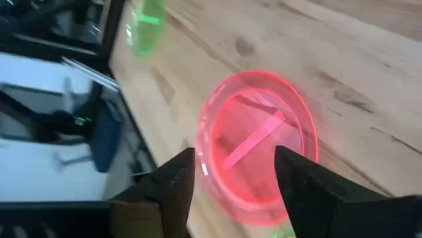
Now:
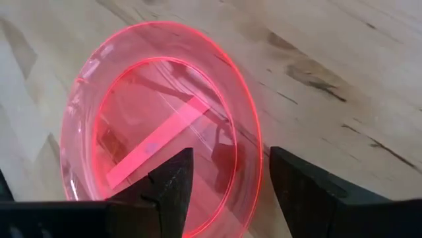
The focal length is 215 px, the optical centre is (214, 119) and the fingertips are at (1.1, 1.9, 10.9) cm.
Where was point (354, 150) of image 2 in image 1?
[378, 143]
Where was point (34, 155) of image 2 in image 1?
[175, 151]
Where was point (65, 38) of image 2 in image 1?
[193, 80]
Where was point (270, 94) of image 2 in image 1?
[323, 109]
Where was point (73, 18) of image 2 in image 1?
[197, 67]
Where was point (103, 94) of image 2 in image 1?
[219, 113]
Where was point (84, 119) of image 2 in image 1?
[208, 129]
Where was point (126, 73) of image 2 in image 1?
[233, 100]
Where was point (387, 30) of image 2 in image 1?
[398, 68]
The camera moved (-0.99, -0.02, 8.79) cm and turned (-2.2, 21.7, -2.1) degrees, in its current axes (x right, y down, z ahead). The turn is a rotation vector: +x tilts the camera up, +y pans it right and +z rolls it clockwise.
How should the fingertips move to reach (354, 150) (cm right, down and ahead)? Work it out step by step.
Match in image 1: (378, 143)
Lens distortion: small
Without the rotation = (378, 143) rotated by (2.2, -21.7, 2.1) degrees = (273, 135)
Shift in x = 273 - 354 = -81 px
Pixels from centre = 273 - 214 = 59 px
Depth = (focal length * move right - pixels from centre * move ahead) / shift = (215 * (-0.99) - 59 * 8.79) / (-81) = (-212.85 - 518.61) / (-81) = -731.46 / (-81) = 9.0 cm
Right of the camera = (x - centre x) * depth / focal length = (354 - 214) * 9.0 / 215 = 5.9 cm
Down from the camera = (y - centre y) * depth / focal length = (150 - 119) * 9.0 / 215 = 1.3 cm
Offset = (right, down, depth) - fingertips = (5.9, 1.3, 9.0) - (1.1, 1.9, 10.9) = (4.8, -0.6, -1.9) cm
Would closing now pinch that exact spot? maybe
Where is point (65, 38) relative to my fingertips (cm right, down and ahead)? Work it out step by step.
Match in image 1: (193, 80)
Lens distortion: small
Without the rotation = (193, 80) rotated by (2.2, -21.7, 2.1) degrees = (104, 64)
Shift in x = 104 - 65 = 39 px
Pixels from centre = 104 - 214 = -110 px
Depth = (focal length * move right - pixels from centre * move ahead) / shift = (215 * (-0.99) - (-110) * 8.79) / 39 = (-212.85 - (-966.9)) / 39 = 754.05 / 39 = 19.3 cm
Right of the camera: about -13.6 cm
Down from the camera: about -7.4 cm
Offset = (right, down, depth) - fingertips = (-13.6, -7.4, 19.3) - (1.1, 1.9, 10.9) = (-14.7, -9.3, 8.4) cm
Would closing now pinch that exact spot? no
